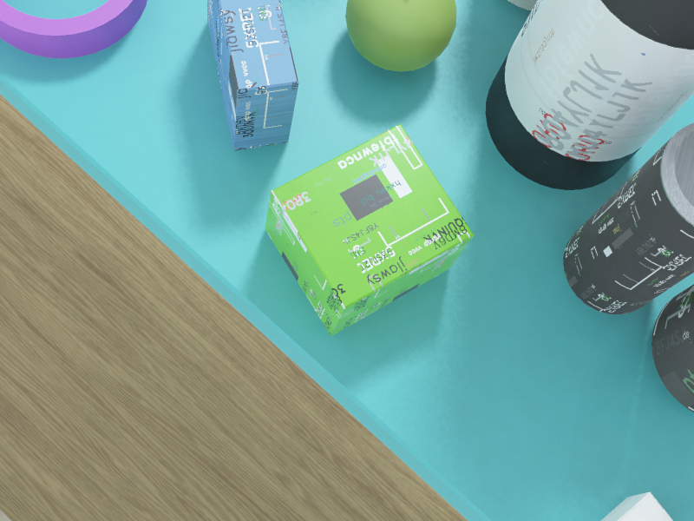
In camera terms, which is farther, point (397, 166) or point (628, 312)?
point (628, 312)

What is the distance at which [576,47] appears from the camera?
455 mm

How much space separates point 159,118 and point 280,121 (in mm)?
71

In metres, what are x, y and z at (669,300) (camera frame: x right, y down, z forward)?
(0.174, 0.022, 0.555)

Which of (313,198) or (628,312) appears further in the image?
(628,312)

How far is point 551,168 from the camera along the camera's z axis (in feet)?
1.790

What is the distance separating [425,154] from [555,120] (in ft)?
0.275

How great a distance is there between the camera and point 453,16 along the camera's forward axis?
0.544 metres

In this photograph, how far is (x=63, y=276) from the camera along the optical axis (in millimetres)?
1426

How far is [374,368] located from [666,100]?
0.192 m

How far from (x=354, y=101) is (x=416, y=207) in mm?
102

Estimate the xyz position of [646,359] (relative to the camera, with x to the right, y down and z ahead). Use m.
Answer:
(0.159, 0.053, 0.543)

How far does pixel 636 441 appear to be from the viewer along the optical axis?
1.734ft

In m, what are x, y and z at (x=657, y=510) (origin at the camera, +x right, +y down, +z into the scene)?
(0.148, 0.119, 0.489)

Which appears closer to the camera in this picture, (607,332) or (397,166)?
(397,166)

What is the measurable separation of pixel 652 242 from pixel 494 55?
179 mm

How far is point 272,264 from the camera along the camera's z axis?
0.533 metres

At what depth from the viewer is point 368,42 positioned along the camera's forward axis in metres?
0.541

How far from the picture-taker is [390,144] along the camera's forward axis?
502 mm

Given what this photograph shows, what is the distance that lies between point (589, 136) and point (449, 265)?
96 millimetres

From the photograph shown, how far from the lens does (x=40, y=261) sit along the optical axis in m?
1.428
